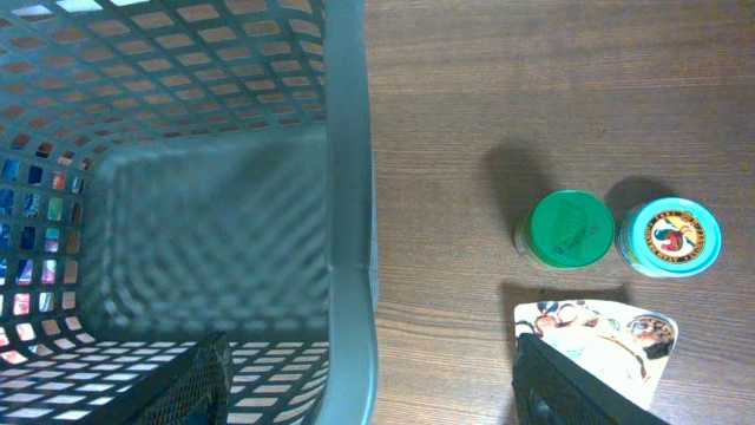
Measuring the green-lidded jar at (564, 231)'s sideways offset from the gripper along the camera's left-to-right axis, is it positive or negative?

positive

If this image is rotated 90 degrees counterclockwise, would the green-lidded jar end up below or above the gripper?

above

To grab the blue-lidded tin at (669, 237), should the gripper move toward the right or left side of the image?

right

